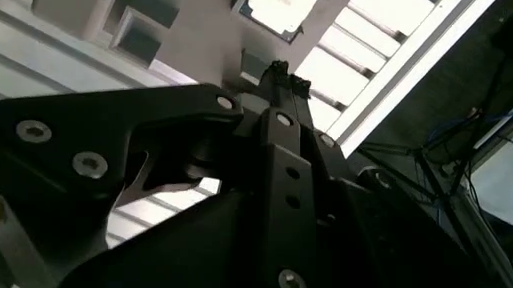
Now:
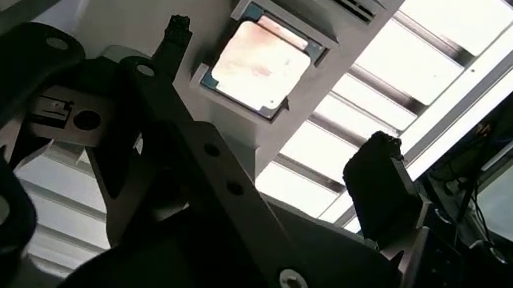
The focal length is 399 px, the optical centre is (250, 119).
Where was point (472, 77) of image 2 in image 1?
[441, 12]
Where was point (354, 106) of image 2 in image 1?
[352, 36]
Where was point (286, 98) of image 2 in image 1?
[301, 24]
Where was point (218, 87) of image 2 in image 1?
[252, 14]
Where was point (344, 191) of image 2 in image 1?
[345, 110]
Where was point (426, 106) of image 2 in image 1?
[407, 36]
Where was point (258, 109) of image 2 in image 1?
[281, 33]
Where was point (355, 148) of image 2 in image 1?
[353, 72]
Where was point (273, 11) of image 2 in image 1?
out of view
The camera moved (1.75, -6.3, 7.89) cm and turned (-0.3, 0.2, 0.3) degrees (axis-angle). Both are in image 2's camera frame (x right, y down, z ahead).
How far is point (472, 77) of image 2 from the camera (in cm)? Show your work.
In image 1: (441, 12)
Lens distortion: small
With the camera's turn undone = (441, 12) rotated by (0.3, -0.2, -0.3) degrees = (439, 9)
Parallax in y = 9 − 77 = -68 px
Pixels from centre = 9 − 119 = -110 px
Depth = (focal length × move down − pixels from centre × move ahead) ÷ parallax = (399 × (-6.3) − (-110) × 7.89) ÷ (-68) = (-2513.7 − (-867.9)) ÷ (-68) = -1645.8 ÷ (-68) = 24.2 cm
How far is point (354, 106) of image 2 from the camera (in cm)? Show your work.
In image 1: (352, 36)
Lens distortion: small
With the camera's turn undone = (352, 36) rotated by (0.3, -0.2, -0.3) degrees = (350, 33)
Parallax in y = 33 − 106 = -73 px
Pixels from centre = 33 − 119 = -86 px
Depth = (focal length × move down − pixels from centre × move ahead) ÷ parallax = (399 × (-6.3) − (-86) × 7.89) ÷ (-73) = (-2513.7 − (-678.54)) ÷ (-73) = -1835.16 ÷ (-73) = 25.1 cm
